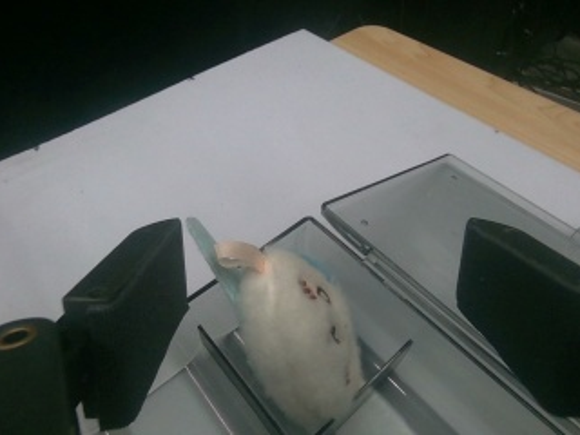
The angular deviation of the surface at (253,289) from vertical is 61°.
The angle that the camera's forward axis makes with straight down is 40°.
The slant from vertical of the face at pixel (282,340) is 55°.
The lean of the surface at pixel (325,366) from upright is 38°.
